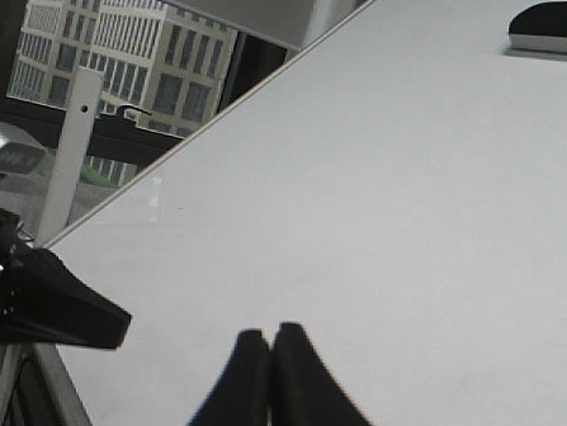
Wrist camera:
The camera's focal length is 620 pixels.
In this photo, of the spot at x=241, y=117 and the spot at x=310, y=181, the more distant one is the spot at x=241, y=117.
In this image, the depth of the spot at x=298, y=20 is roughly 1828 millimeters.
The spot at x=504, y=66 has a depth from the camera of 679 millimeters.
